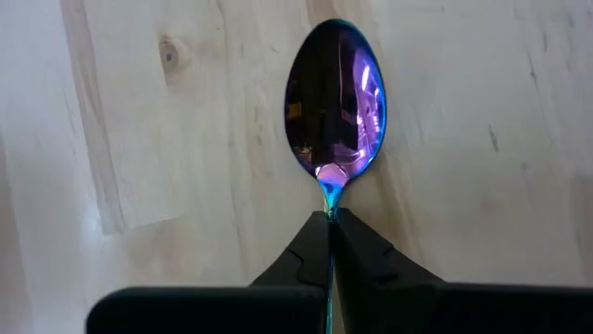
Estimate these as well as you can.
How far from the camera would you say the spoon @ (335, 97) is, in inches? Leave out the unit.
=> 4.1
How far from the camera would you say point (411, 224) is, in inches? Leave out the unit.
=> 4.1
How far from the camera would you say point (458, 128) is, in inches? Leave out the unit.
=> 4.0
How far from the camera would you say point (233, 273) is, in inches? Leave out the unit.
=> 4.5
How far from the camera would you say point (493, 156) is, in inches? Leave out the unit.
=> 3.9
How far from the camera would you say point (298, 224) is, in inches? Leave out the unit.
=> 4.3
